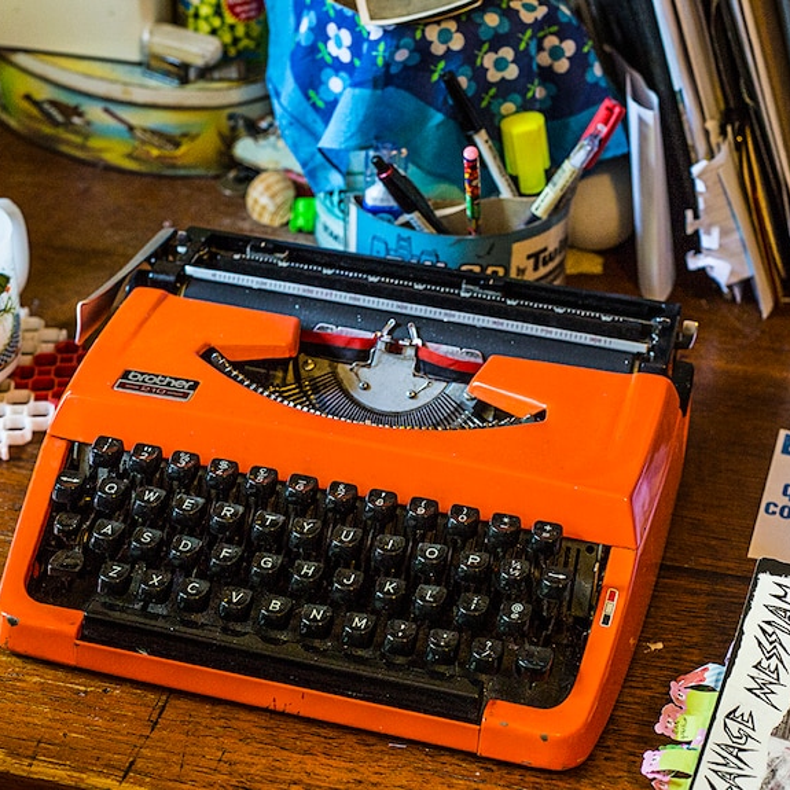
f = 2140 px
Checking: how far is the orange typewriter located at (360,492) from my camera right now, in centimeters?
103.8 cm
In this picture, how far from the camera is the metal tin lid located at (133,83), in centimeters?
133.9 cm
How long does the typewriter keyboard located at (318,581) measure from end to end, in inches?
10.1 in
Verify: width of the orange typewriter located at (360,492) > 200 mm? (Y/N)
Y
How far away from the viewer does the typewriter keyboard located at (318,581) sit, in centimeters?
100.3 cm
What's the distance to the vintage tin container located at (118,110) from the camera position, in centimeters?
135.5 cm
